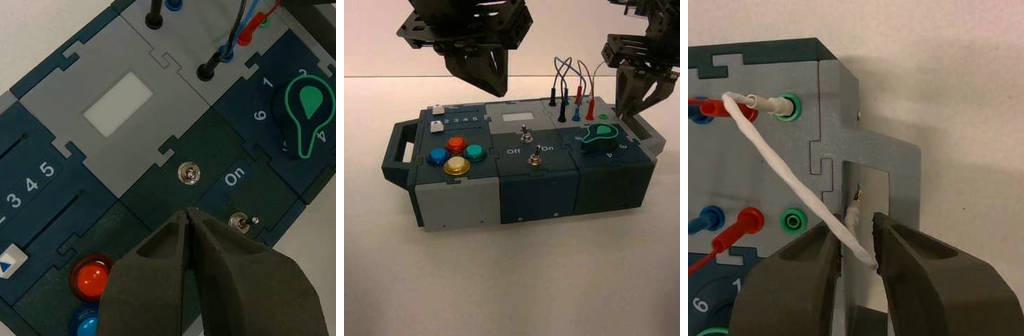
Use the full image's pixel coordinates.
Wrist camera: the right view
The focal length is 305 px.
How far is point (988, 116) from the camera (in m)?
0.209
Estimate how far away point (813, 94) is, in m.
0.142
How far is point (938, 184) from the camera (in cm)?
22.3
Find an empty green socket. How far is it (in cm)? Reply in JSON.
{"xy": [794, 220], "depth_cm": 15.6}
